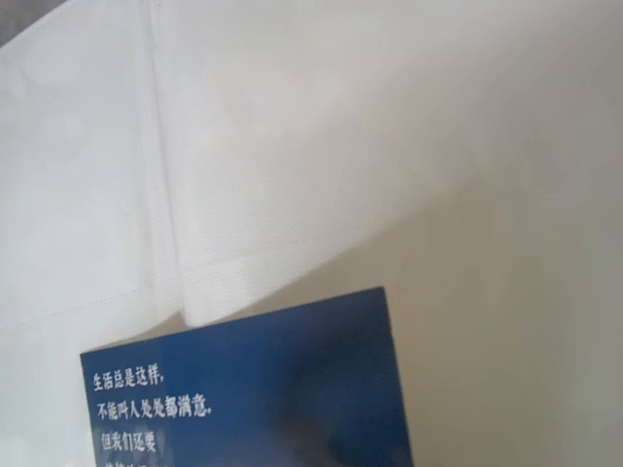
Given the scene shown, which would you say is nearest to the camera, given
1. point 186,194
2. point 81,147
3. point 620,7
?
point 620,7

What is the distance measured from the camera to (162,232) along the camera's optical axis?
151 mm

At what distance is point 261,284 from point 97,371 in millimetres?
78

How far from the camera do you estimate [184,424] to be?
137 mm

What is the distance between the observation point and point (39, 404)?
0.181 m

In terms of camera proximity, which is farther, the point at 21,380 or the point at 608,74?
the point at 21,380

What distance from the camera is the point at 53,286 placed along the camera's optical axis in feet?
0.576

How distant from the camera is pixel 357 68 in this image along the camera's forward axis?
130 mm

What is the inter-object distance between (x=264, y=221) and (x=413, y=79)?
62mm

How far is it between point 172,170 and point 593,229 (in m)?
0.132

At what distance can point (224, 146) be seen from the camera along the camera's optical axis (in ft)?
0.480

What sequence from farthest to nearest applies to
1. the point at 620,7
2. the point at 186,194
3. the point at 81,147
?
the point at 81,147, the point at 186,194, the point at 620,7

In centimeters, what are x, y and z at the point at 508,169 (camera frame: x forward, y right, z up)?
(11.7, 5.6, 1.7)

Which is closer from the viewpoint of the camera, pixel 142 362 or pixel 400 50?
pixel 400 50

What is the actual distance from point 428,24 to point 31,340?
0.195 metres

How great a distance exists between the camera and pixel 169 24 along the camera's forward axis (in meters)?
0.151

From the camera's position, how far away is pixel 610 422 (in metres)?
0.107

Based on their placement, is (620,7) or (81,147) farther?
(81,147)

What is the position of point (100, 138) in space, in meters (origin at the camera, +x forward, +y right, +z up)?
(0.166, -0.082, 0.034)

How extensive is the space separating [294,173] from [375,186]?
0.088 feet

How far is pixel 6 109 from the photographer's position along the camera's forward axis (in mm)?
196

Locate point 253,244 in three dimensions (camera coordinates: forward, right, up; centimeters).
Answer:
(14.1, -1.9, -0.4)

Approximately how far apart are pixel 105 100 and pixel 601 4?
16.6 cm
